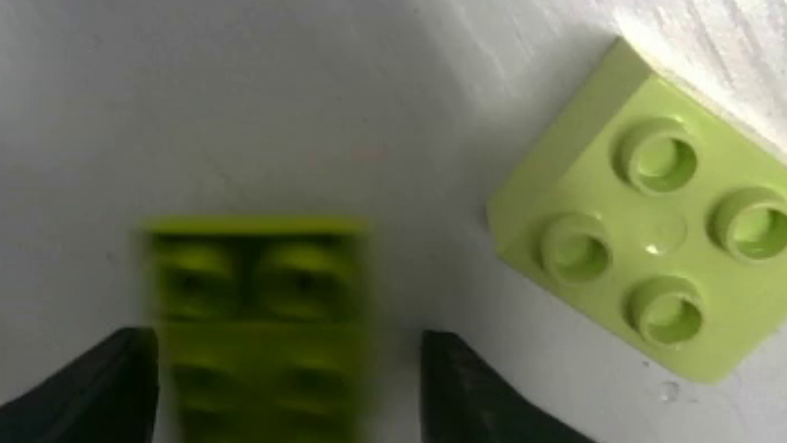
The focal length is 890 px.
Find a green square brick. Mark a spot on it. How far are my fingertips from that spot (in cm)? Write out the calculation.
Where the fingertips would meet: pixel (283, 350), depth ≈ 14.9 cm
Green square brick: pixel (645, 213), depth ≈ 11.5 cm
Forward = object depth - fingertip depth = 11.5 - 14.9 = -3.4 cm
Right of the fingertips ≈ 4.8 cm
Down from the fingertips ≈ -2.2 cm
Distance = sqrt(forward^2 + right^2 + down^2) = sqrt((-3.4)^2 + 4.8^2 + (-2.2)^2) = 6.3 cm
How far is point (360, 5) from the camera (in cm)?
12.5
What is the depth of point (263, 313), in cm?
13.3
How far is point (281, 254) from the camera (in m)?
0.13
